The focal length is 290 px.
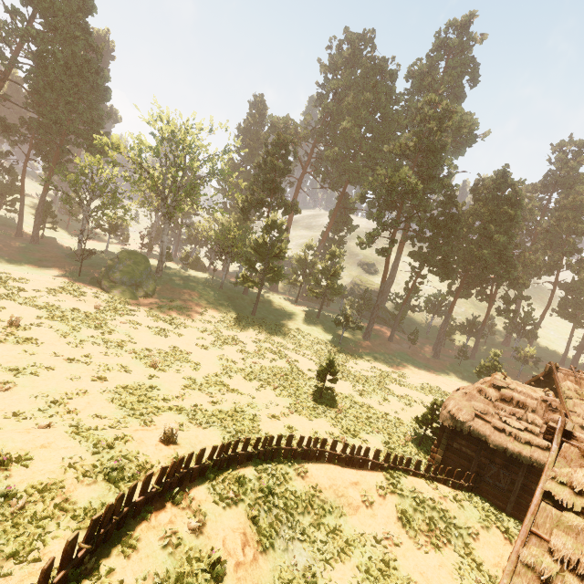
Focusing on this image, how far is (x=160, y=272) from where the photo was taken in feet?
136

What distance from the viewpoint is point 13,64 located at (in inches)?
1444

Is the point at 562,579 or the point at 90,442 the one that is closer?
the point at 562,579

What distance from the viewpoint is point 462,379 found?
42.8 metres

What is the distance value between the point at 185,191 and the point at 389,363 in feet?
114

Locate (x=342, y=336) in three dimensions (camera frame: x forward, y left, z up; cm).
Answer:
(3944, -684, -598)

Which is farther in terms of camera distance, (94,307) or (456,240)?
(456,240)

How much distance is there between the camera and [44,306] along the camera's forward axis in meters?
23.2

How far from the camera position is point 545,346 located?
208ft

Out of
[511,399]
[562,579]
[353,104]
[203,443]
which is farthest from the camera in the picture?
[353,104]

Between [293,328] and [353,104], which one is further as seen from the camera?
[353,104]

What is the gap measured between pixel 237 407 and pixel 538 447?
16343mm

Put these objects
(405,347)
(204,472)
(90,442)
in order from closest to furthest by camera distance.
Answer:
(90,442) → (204,472) → (405,347)

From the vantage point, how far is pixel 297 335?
126 feet

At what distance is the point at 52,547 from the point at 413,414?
2442cm

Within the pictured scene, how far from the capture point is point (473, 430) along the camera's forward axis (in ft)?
54.2

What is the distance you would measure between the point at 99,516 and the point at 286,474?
8.64 metres

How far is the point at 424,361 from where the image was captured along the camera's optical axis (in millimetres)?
44781

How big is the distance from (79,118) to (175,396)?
47469 mm

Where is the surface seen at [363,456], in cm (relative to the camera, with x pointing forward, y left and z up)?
(1538, -377, -868)

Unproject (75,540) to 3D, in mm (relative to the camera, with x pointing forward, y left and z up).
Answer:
(6215, 4613, -5292)

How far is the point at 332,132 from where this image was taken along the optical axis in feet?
183

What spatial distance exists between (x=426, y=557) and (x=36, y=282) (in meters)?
36.1
